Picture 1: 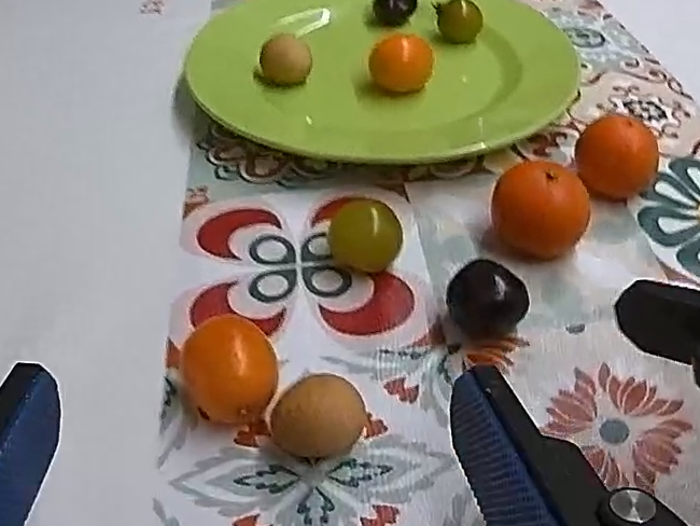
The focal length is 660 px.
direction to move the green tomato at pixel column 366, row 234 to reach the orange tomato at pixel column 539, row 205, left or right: right
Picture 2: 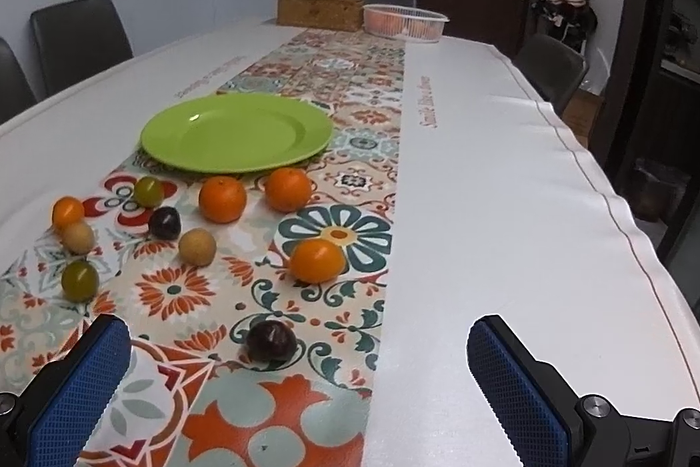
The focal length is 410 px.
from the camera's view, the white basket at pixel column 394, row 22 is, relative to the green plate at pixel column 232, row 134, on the right.
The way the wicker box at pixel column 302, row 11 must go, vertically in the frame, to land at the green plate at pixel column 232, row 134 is down.
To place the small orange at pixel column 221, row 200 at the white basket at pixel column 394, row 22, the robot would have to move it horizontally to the right in the image.
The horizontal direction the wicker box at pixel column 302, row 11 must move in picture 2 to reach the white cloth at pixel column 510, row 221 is right.
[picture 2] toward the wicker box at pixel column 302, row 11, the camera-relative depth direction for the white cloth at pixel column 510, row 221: farther
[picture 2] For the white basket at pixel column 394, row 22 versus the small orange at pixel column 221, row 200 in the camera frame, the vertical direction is up.
